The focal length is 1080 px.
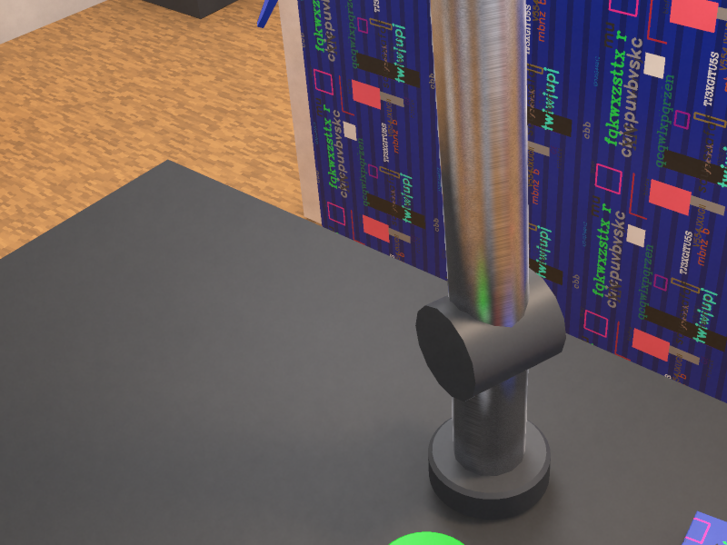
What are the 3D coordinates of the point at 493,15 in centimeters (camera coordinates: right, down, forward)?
(8.6, -16.9, 70.9)

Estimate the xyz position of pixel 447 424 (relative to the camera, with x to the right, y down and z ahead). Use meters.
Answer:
(0.079, 0.143, 1.011)

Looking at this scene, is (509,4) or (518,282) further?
(518,282)

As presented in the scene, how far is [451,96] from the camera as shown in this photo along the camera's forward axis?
2.461 feet

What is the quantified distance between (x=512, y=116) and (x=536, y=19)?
62.8 cm

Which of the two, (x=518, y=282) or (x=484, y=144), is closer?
(x=484, y=144)

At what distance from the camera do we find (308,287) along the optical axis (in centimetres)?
124.7

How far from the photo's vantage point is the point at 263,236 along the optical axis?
133.3cm

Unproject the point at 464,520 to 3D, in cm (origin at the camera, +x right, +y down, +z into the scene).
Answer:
(9.1, 22.2, 96.4)

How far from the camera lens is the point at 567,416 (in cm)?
105.8

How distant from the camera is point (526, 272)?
0.849 metres

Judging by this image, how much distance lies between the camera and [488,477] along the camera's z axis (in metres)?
0.957

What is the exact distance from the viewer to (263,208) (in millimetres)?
1382

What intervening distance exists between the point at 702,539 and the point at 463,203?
1.182 ft

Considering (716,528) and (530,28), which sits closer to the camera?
(716,528)

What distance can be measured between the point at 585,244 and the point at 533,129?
0.582ft

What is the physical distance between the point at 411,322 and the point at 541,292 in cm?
32.6

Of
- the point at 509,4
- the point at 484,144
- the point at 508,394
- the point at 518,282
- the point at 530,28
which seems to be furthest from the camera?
the point at 530,28

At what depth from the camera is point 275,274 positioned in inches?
49.99

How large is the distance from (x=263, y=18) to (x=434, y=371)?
0.375m

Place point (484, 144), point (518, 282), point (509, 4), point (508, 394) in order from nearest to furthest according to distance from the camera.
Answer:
point (509, 4)
point (484, 144)
point (518, 282)
point (508, 394)

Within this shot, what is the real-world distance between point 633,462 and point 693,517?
77 millimetres

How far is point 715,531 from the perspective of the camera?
2.973 ft
